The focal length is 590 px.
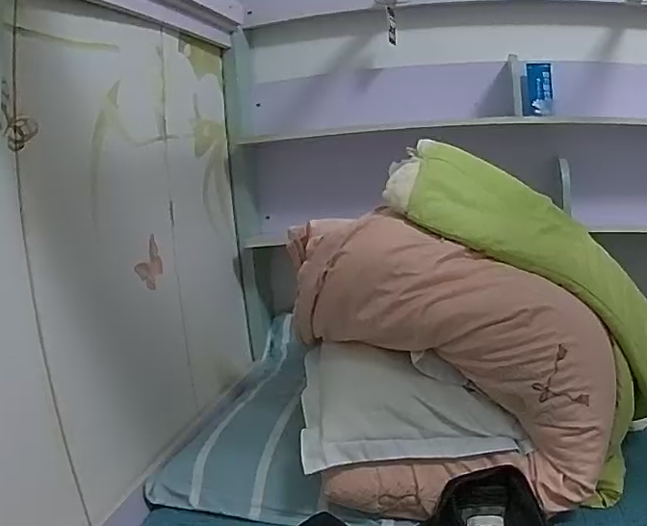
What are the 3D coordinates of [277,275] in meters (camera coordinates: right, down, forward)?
(-0.102, 0.025, 1.334)

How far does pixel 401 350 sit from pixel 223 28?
78.0cm

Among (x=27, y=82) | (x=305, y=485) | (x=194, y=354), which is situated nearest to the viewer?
(x=27, y=82)

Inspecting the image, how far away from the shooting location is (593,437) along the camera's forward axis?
72.5 centimetres

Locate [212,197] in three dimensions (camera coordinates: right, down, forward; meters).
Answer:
(-0.222, -0.135, 1.176)

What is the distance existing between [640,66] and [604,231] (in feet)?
1.226

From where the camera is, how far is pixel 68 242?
0.752 m

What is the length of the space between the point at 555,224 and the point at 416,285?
0.912 feet

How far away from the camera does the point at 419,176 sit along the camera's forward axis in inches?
33.97

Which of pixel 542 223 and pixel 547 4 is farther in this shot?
pixel 547 4

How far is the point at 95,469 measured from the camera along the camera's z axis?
2.482 feet

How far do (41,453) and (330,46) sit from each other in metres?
0.979

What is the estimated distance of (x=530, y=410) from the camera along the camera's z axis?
75.4 cm

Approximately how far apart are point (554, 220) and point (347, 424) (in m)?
0.463

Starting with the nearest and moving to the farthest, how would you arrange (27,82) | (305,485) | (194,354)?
(27,82)
(305,485)
(194,354)

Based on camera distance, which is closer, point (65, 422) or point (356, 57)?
point (65, 422)

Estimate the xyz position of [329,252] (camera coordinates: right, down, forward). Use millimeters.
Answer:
(8, -15, 842)

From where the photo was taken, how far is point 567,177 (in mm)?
1058

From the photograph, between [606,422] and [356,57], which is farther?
[356,57]

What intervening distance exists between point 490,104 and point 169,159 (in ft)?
2.106

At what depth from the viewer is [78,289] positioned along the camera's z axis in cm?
76.6

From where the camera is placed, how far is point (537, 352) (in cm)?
75.0

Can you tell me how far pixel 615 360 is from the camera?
781mm
